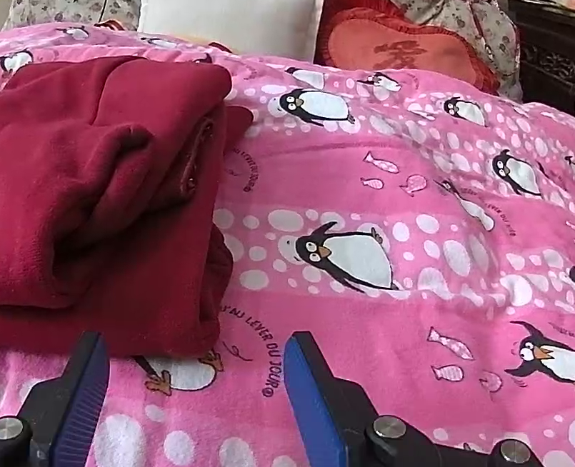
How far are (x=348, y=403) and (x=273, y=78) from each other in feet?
1.150

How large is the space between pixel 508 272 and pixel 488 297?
0.122 ft

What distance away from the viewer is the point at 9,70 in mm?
340

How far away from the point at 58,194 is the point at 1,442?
116mm

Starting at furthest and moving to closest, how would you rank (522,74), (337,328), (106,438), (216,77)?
(522,74), (216,77), (337,328), (106,438)

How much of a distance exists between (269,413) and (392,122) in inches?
11.14

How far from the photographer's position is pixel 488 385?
183mm

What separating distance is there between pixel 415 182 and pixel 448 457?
9.78 inches

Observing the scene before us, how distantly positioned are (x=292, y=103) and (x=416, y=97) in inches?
7.88

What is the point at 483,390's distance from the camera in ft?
0.590

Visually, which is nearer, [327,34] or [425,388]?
[425,388]

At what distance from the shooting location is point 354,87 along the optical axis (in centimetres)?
47.1

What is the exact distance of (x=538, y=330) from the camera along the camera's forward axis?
0.216 meters

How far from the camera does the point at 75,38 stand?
0.451 meters

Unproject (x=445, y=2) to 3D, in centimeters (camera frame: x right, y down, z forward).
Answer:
(44.0, -58.2, 98.2)

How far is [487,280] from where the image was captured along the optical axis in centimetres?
24.6

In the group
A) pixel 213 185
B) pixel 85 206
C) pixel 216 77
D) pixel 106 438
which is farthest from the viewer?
pixel 216 77

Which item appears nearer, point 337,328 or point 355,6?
point 337,328

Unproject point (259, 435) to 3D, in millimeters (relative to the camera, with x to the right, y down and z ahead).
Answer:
(-8, 74, 151)

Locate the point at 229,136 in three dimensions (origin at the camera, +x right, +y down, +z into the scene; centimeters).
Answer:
(-3.8, -6.6, 29.5)

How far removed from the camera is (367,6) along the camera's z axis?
0.938m

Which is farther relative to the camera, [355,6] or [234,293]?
[355,6]

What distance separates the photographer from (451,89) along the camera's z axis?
0.491 meters
